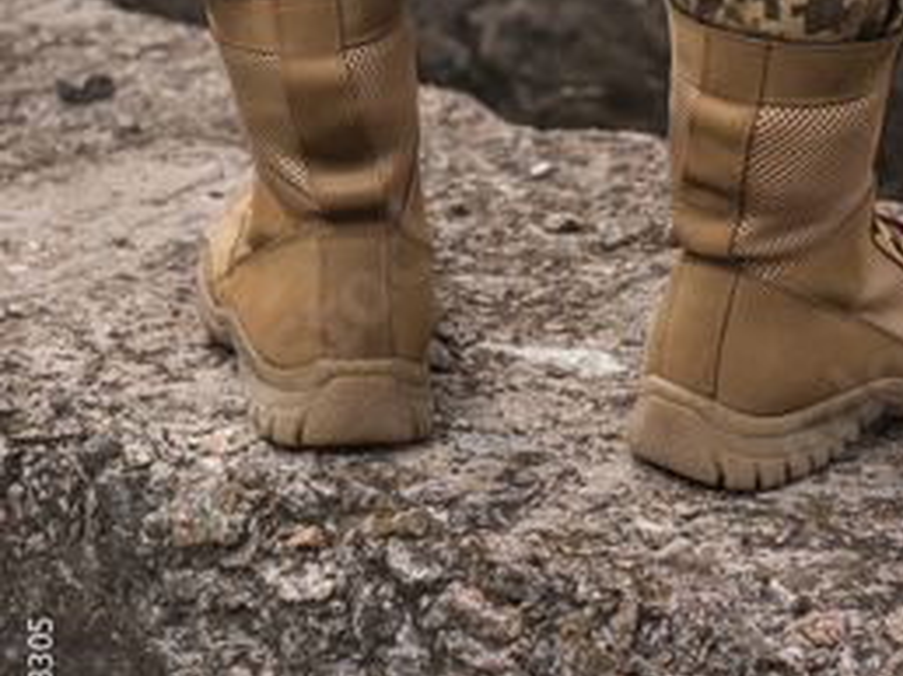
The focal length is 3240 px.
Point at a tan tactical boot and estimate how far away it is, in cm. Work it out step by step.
Position in the image: (810, 271)
Opposite edges: (764, 40), (845, 446)
Size in pixels = √((845 − 764)² + (446 − 40)²) = 414 px
Actual size ≈ 22.8 cm
Depth = focal length × actual size ÷ size in pixels = 3240 × 22.8 ÷ 414 = 178.4 cm
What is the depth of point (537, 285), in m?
2.07
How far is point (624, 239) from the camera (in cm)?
214.6
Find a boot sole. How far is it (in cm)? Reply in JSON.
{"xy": [803, 432], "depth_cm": 181.3}
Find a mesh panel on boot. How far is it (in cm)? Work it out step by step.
Position in the image: (386, 106)
Opposite edges: (379, 36), (397, 204)
Size in pixels = √((397 − 379)² + (204 − 36)²) = 169 px
Actual size ≈ 9.3 cm
Depth = focal length × actual size ÷ size in pixels = 3240 × 9.3 ÷ 169 = 178.3 cm
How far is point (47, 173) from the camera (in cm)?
226.1
